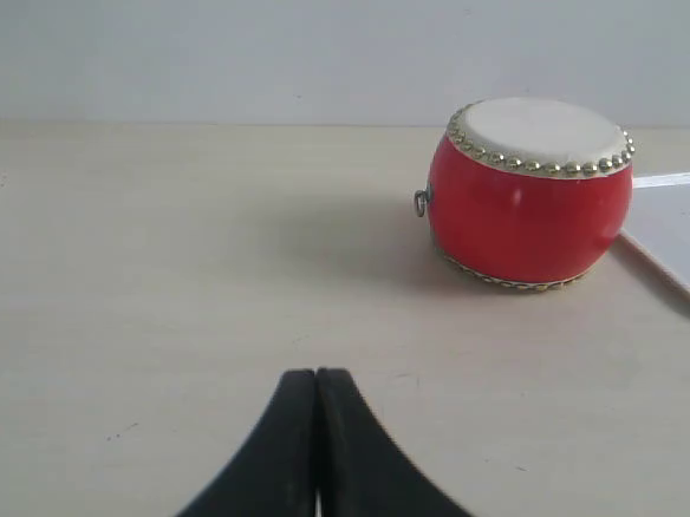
- Depth of the drum from the viewer? Measure in mm.
- 369 mm
- Must the end effector translate rightward to align with the drum? Answer yes or no.
- yes
